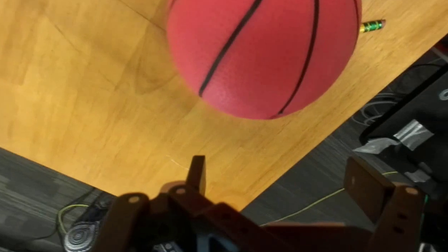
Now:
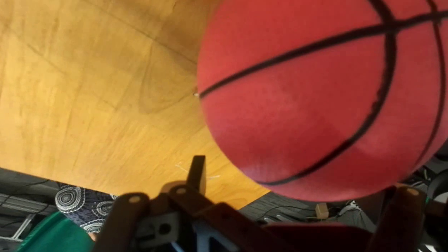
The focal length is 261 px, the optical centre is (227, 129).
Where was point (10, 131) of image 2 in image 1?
[27, 110]
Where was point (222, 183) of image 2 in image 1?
[211, 181]
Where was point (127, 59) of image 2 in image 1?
[127, 38]
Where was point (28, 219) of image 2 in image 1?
out of view
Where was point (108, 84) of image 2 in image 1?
[112, 62]
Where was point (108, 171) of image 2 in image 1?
[104, 161]
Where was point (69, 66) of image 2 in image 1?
[83, 45]
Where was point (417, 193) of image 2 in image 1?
on the gripper
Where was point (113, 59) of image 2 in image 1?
[117, 38]
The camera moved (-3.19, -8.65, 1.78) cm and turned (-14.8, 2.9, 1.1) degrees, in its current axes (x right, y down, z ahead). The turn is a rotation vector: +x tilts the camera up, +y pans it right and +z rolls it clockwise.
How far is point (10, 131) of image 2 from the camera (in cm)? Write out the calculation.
Match in image 1: (27, 110)
Lens distortion: small
With the camera's turn undone = (27, 110) rotated by (14.8, -2.9, -1.1) degrees = (-8, 41)
Disparity in y = 41 − 131 = -90 px
Pixels from centre = 41 − 129 = -88 px
Depth = (focal length × move down − pixels from centre × move ahead) / disparity = (261 × (-8.65) − (-88) × 1.78) / (-90) = (-2257.65 − (-156.64)) / (-90) = -2101.01 / (-90) = 23.3 cm
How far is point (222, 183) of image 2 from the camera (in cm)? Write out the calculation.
Match in image 1: (211, 181)
Lens distortion: small
With the camera's turn undone = (211, 181) rotated by (14.8, -2.9, -1.1) degrees = (198, 113)
Disparity in y = 113 − 183 = -70 px
Pixels from centre = 113 − 129 = -16 px
Depth = (focal length × move down − pixels from centre × move ahead) / disparity = (261 × (-8.65) − (-16) × 1.78) / (-70) = (-2257.65 − (-28.48)) / (-70) = -2229.17 / (-70) = 31.8 cm
